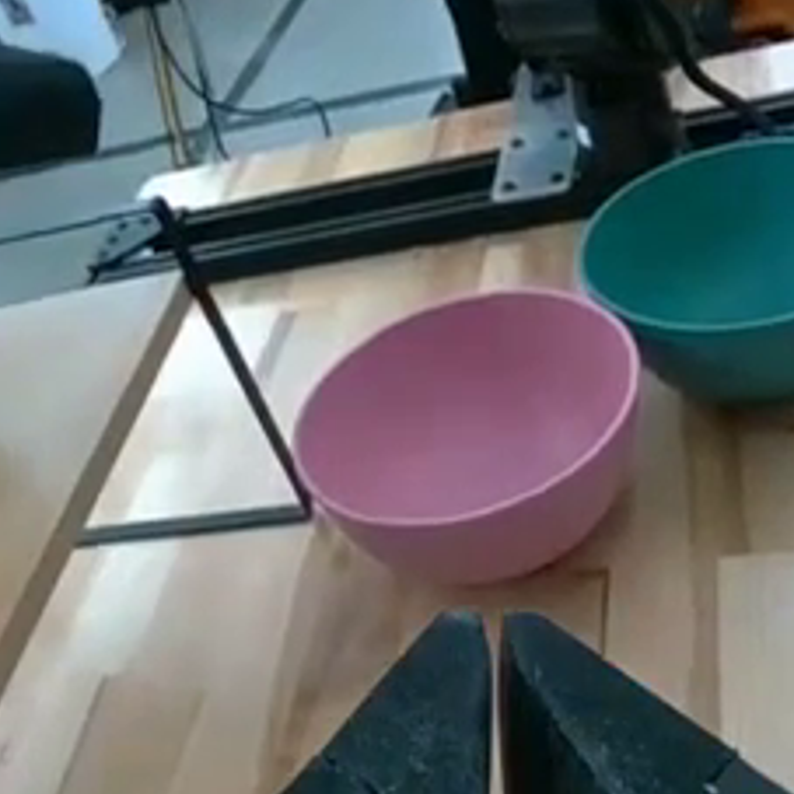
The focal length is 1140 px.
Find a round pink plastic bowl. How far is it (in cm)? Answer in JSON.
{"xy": [466, 417], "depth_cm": 53.6}
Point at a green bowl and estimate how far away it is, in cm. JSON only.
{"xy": [746, 253], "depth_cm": 56.7}
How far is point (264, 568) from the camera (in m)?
0.55
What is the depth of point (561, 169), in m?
0.70
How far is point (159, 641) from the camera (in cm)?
53.5
